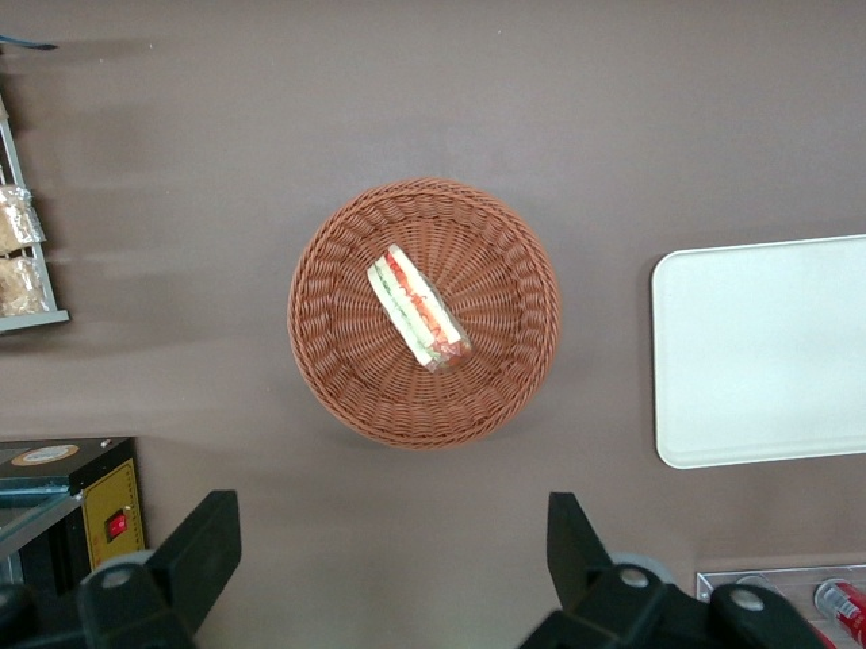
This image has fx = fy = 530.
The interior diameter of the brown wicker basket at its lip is 27.2 cm.
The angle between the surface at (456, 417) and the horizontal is 48°.
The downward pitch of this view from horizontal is 83°.
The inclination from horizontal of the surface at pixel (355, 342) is 1°.
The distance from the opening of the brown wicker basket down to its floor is 4.7 cm.
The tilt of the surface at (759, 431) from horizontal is 0°.
